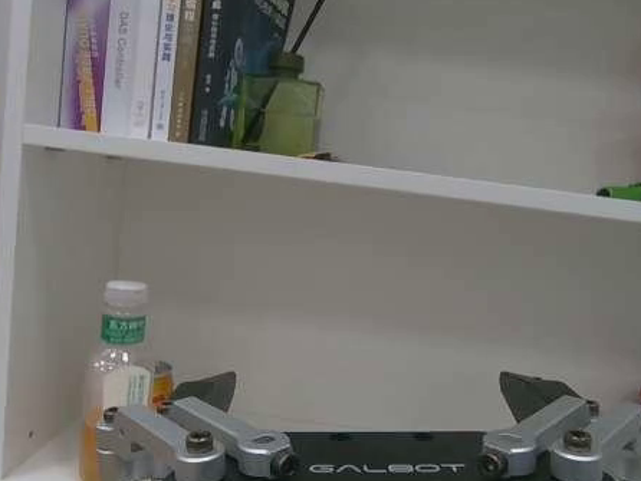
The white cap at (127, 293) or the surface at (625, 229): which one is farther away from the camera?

surface at (625, 229)

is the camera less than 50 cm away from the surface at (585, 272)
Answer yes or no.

No.

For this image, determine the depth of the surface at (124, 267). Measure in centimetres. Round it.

78

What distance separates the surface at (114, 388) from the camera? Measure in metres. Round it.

0.55

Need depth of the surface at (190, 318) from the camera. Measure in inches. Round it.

31

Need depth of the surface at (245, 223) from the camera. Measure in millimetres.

766

